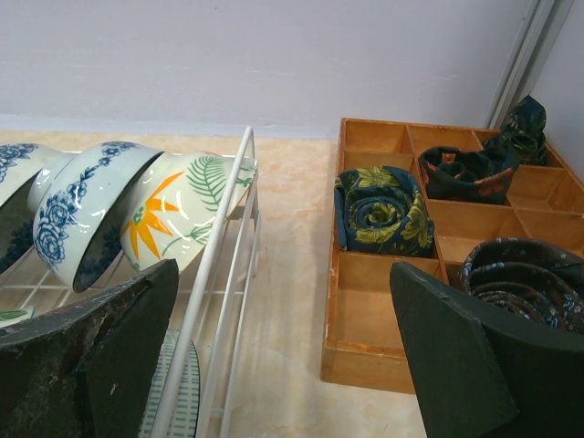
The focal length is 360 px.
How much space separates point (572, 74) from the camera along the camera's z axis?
410mm

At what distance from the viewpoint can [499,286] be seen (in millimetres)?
274

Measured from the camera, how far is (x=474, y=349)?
0.08m

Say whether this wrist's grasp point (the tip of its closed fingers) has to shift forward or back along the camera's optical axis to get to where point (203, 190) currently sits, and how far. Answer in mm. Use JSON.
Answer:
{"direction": "forward", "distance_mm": 67}

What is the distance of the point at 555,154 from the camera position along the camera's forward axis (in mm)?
417

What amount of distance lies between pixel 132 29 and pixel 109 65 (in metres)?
0.07

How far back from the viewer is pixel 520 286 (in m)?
0.27

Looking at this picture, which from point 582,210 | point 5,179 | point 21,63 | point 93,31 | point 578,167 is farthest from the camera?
point 21,63

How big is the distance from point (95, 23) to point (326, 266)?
0.45 meters

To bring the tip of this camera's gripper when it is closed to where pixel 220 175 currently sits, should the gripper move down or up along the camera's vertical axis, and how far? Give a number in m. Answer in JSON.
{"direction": "up", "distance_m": 0.049}

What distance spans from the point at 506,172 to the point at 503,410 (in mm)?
321

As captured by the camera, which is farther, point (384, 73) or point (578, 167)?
point (384, 73)

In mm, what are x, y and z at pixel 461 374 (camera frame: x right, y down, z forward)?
(43, 39, 90)

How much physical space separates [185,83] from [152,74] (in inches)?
1.88

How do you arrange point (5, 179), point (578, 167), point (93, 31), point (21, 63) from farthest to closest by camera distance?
point (21, 63)
point (93, 31)
point (578, 167)
point (5, 179)

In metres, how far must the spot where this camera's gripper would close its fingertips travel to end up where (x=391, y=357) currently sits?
0.12

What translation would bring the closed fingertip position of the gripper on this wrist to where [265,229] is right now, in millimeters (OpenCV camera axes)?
(-25, -12, 236)

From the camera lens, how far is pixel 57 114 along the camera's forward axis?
0.56m

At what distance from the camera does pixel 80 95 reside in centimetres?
54.0

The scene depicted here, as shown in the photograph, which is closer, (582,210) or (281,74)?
(582,210)

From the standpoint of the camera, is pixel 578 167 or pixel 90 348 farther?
pixel 578 167

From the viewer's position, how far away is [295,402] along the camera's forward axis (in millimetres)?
248

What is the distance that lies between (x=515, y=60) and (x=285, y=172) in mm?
345

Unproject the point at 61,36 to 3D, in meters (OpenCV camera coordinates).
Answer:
(-0.318, -0.257, 0.488)

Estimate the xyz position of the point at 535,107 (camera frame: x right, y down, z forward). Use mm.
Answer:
(285, -134, 414)

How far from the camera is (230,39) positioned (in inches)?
18.95

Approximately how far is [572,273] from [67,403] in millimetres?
297
